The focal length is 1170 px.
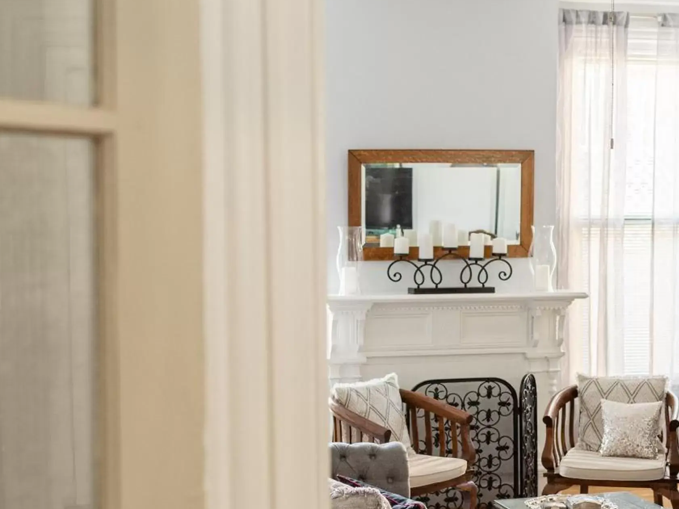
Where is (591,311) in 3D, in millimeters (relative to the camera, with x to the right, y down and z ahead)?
(1554, 349, 7107)

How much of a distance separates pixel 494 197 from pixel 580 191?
81cm

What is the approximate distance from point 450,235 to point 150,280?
536 cm

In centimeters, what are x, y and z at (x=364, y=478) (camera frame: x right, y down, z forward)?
(10, 91, 474)

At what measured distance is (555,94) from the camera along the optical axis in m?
6.59

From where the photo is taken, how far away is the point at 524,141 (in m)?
6.59

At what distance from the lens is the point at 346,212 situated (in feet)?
21.1

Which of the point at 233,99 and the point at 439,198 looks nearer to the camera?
the point at 233,99

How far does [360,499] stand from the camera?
3430 millimetres

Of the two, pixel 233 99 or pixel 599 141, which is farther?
pixel 599 141

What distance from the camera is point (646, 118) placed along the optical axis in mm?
7141

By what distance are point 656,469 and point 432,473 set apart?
44.6 inches

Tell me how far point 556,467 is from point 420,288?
4.18 ft

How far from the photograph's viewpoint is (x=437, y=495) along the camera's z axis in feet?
20.8

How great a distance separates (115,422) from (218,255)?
0.19 m

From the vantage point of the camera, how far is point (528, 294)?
20.9ft

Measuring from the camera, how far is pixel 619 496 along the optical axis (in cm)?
494

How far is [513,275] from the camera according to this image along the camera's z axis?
21.7 ft

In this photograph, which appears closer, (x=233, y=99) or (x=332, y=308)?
(x=233, y=99)

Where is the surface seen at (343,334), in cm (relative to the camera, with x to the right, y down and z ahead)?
(2, 43, 628)

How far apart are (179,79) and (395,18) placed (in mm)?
5415
